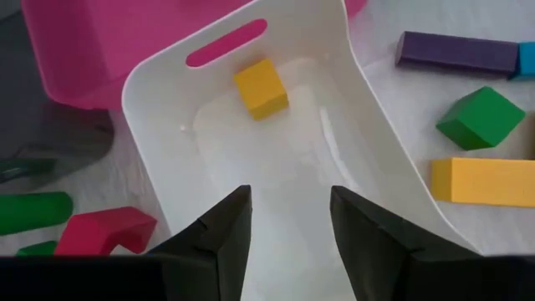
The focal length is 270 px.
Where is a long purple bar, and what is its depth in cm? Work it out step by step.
Position in the image: (456, 51)
Edges: (455, 69), (459, 37)
Size in the image = √((459 − 455)² + (69 − 37)²) = 32 px
Physical size ≈ 2.4 cm
Depth = focal length × physical size / size in the image = 270 × 2.4 / 32 = 20.2 cm
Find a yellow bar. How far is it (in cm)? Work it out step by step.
Position in the image: (484, 181)
Edges: (481, 204), (483, 159)
Size in the image = √((483 − 481)² + (204 − 159)²) = 45 px
Physical size ≈ 2.9 cm
Depth = focal length × physical size / size in the image = 270 × 2.9 / 45 = 17.4 cm
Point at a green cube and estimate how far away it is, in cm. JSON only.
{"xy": [480, 119], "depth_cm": 17.6}
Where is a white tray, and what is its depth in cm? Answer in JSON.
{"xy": [159, 71], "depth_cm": 16.5}
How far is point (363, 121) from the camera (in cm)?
20.2
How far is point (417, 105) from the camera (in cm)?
21.1
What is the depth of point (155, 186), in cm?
14.9
